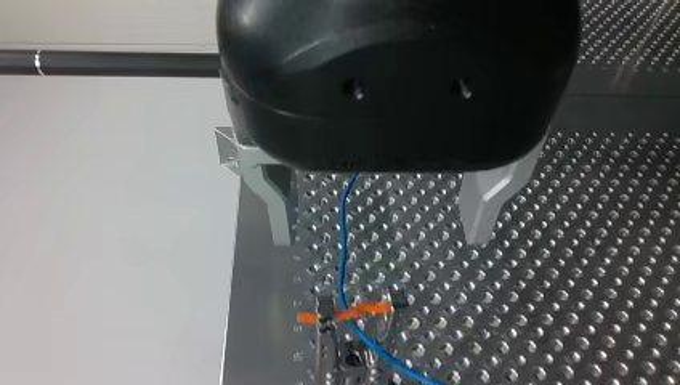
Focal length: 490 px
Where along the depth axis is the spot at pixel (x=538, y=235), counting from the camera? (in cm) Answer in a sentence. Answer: The z-distance from the camera to the spot at pixel (x=538, y=235) is 42.1 centimetres.
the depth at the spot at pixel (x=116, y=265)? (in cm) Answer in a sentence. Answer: From where the picture was taken, the spot at pixel (x=116, y=265) is about 38.6 centimetres away.
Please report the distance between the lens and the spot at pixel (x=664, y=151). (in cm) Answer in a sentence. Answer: In this image, the depth of the spot at pixel (x=664, y=151) is roughly 50.4 centimetres.
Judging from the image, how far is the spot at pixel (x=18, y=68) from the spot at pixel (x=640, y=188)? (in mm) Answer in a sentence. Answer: Measured in 3D, the distance from the spot at pixel (x=18, y=68) to the spot at pixel (x=640, y=188) is 697 millimetres.
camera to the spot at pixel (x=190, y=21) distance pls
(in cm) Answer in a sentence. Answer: The spot at pixel (x=190, y=21) lies at roughly 60.1 centimetres from the camera.
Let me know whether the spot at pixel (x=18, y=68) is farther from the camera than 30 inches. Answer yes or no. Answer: No.
